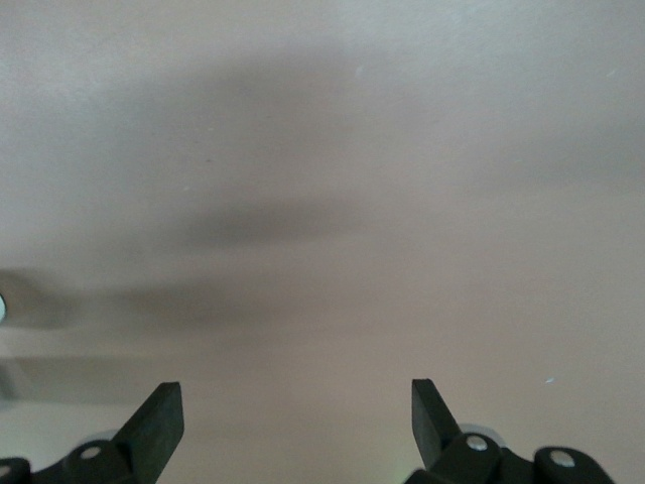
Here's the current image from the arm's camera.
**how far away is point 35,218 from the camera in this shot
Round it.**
39 cm from the camera.

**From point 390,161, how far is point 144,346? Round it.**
That's roughly 35 cm.

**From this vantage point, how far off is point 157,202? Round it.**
Roughly 37 cm.

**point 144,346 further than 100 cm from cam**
no

